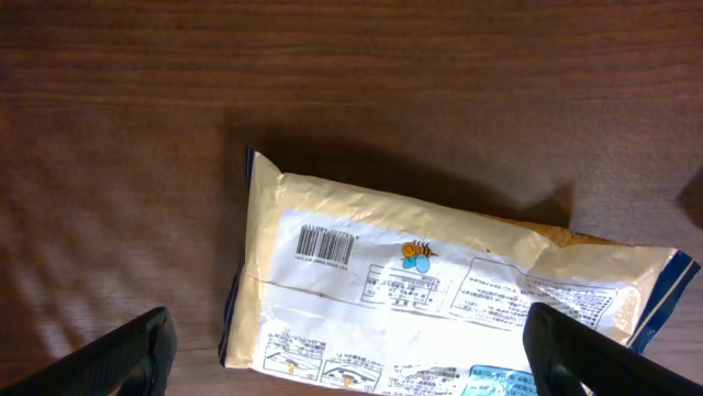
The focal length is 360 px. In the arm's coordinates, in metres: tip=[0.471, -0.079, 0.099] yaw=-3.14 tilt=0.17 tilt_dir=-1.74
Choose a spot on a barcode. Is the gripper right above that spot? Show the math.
Barcode: pixel (325, 243)
Spot straight below the gripper: (346, 227)
Offset right in the image ≈ -0.010 m
Offset up in the image ≈ -0.008 m
Image right, in the arm's axes = (cos(yaw), sin(yaw)) = (cos(-3.14), sin(-3.14)) = (-1.000, -0.002)
Image up, in the arm's axes = (-sin(yaw), cos(yaw)) = (0.002, -1.000)
Move = offset right · image right + offset up · image up = -0.010 · (-1.000, -0.002) + (-0.008) · (0.002, -1.000) = (0.010, 0.008) m
Target = tip + move = (0.471, -0.079) + (0.010, 0.008) = (0.481, -0.071) m
Distance to move = √(0.010² + 0.008²) = 0.013 m
Lined up (within 0.02 m)? 0.013 < 0.02, so yes
